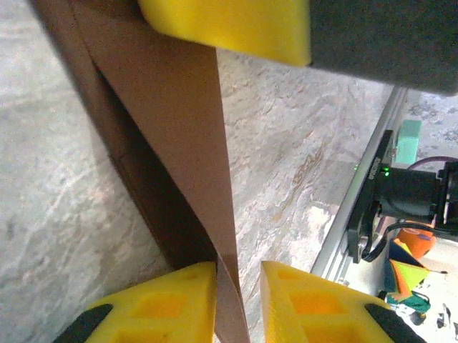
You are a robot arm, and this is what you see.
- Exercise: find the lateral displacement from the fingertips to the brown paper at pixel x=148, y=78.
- Left 2.2 cm
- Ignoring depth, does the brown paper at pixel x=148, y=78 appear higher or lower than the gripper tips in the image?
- Higher
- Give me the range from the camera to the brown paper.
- 6.9 cm
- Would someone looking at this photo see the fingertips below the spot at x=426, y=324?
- No
